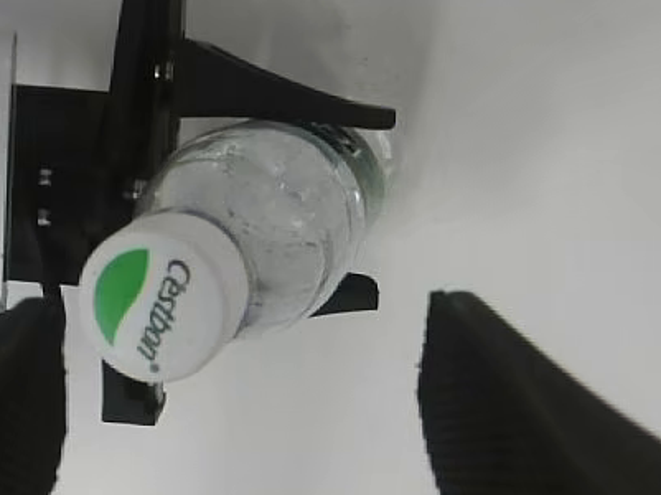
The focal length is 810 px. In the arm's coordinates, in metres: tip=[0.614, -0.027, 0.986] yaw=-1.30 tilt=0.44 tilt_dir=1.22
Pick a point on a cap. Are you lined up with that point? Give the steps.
Cap: at (154, 307)
Spot straight below the gripper: (425, 161)
Error right in the image ~ -0.023 m
Error up in the image ~ 0.000 m
Image right, in the arm's axes = (cos(yaw), sin(yaw)) = (cos(-1.30), sin(-1.30)) = (0.267, -0.964)
Image up, in the arm's axes = (-sin(yaw), cos(yaw)) = (0.964, 0.267)
Move = error right * image right + error up * image up = -0.023 * (0.267, -0.964) + 0.000 * (0.964, 0.267) = (-0.006, 0.022) m
New position = tip + move = (0.614, -0.027) + (-0.006, 0.022) = (0.608, -0.005) m
Distance to move = sqrt((-0.006)**2 + 0.022**2) = 0.023 m
Lined up (within 0.02 m)? 0.023 >= 0.02, so no
